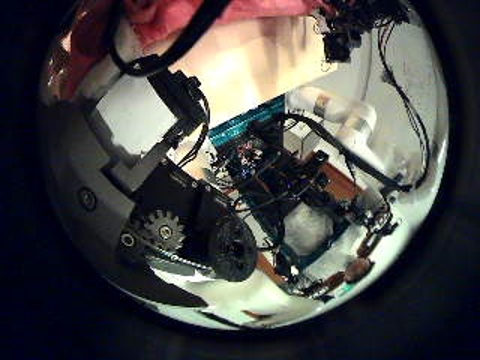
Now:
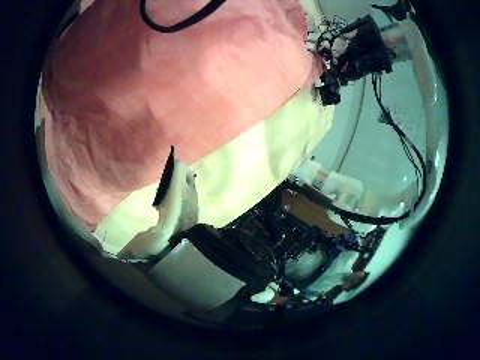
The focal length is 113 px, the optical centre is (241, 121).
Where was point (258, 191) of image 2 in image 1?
[246, 86]
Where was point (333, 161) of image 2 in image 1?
hidden
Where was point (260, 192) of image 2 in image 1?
[248, 90]
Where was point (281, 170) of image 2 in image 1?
[272, 72]
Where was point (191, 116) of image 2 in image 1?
out of view
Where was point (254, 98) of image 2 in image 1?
out of view
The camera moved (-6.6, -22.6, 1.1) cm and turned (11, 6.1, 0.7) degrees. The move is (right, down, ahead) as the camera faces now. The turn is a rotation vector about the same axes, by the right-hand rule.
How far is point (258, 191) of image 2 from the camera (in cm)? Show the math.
Same point in image 1: (246, 86)
Lens distortion: too large to triangulate
Depth by eye ~ 28.1 cm
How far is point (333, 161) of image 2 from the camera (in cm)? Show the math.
Same point in image 1: hidden, so can't triangulate
Depth by eye ~ 106.3 cm
